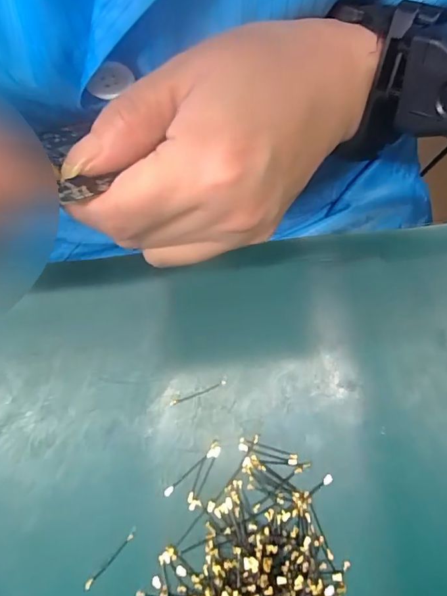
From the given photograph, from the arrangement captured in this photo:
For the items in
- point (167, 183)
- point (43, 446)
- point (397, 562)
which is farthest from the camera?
point (43, 446)

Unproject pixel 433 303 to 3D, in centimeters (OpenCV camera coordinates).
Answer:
(10.6, 0.2, 21.6)

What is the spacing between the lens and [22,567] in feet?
0.73

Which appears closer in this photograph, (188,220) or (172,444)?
(188,220)

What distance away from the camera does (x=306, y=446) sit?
0.707 ft

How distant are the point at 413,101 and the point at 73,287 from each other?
7.12 inches

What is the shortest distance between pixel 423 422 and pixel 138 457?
13.3 centimetres

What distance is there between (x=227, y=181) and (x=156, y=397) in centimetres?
12.8

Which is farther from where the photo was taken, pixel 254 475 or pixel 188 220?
pixel 254 475

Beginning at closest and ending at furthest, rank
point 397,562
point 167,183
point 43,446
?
point 167,183 → point 397,562 → point 43,446

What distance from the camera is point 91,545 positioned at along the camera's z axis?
0.22m

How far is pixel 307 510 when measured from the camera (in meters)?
0.21

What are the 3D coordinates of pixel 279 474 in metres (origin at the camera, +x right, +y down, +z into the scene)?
(0.027, 0.077, 0.215)

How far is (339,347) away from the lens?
217 mm

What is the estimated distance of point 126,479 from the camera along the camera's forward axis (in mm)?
222

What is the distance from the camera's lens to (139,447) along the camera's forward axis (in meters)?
0.22

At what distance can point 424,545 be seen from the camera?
205 mm

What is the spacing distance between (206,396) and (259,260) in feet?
0.23

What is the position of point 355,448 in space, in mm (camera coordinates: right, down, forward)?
(62, 67, 213)

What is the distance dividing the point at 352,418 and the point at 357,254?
0.256 feet

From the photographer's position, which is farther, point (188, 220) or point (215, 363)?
point (215, 363)

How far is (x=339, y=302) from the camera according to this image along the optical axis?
220 mm
